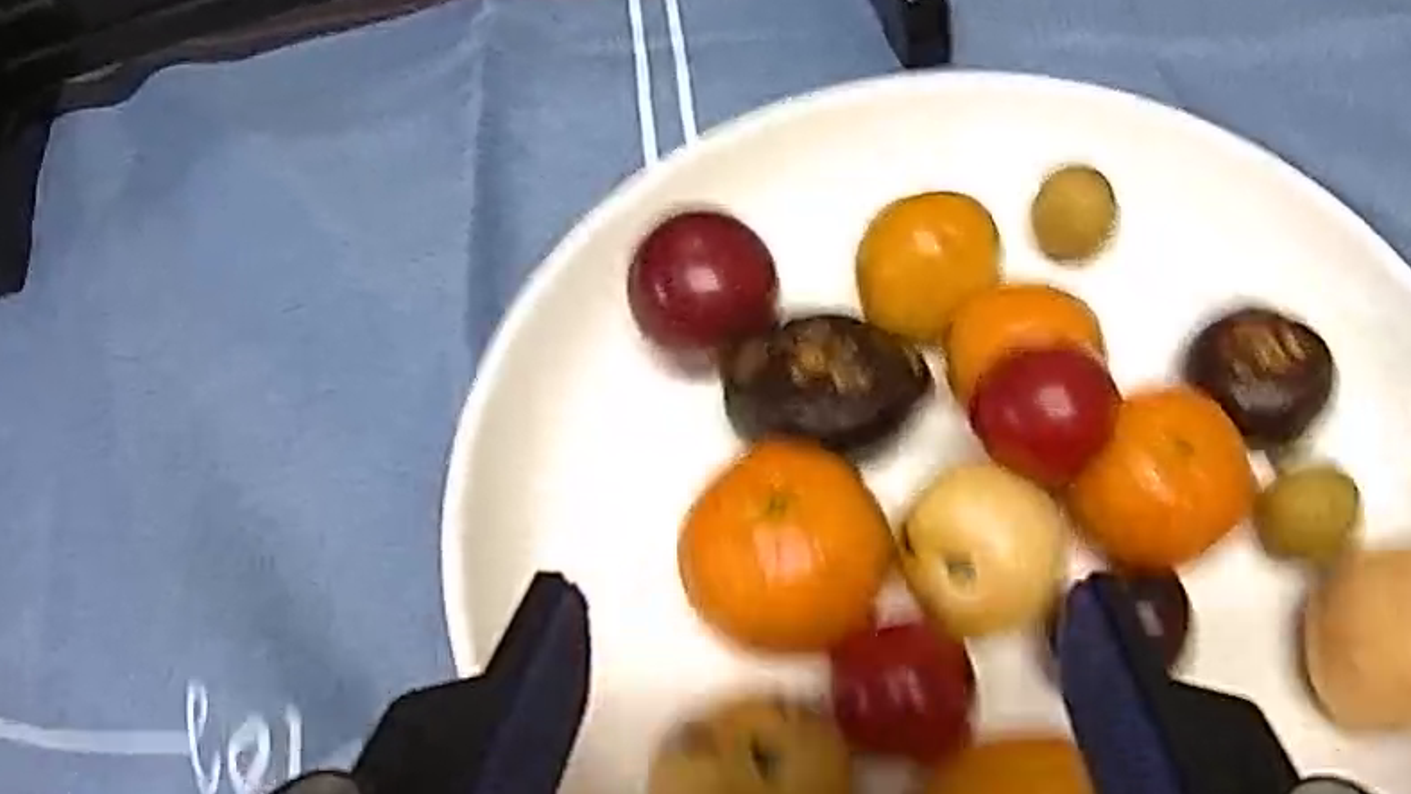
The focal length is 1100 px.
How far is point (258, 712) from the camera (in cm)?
22.1
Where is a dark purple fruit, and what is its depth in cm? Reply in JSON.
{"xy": [1272, 375], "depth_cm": 25.5}
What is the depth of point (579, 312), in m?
0.270
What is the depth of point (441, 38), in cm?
36.4
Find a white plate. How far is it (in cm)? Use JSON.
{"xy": [586, 447], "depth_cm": 26.0}
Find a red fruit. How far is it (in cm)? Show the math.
Position in the image: (905, 681)
Edges: (831, 690), (973, 690)
Size in the image = 973 − 831 = 142 px
True size ≈ 2.8 cm
Depth = focal length × true size / size in the image = 1100 × 2.8 / 142 = 21.7 cm
